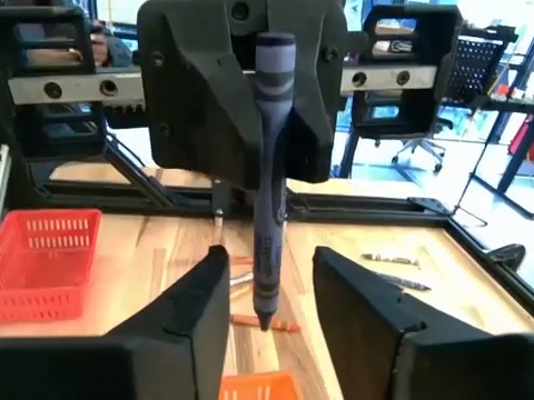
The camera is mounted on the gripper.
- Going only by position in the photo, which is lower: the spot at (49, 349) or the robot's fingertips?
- The spot at (49, 349).
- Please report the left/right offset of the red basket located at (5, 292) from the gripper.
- 242 millimetres to the left.
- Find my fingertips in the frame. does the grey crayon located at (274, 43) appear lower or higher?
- Higher.
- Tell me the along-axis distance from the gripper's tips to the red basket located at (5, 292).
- 197 millimetres.
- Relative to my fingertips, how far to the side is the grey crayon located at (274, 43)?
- 3 millimetres to the left.
